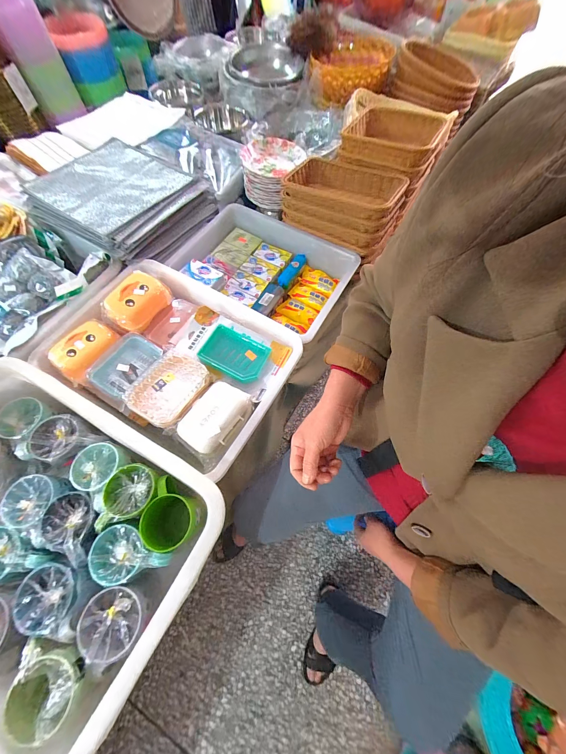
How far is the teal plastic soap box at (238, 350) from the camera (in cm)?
54.3
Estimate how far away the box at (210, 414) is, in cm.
48.4
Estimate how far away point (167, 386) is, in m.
0.472
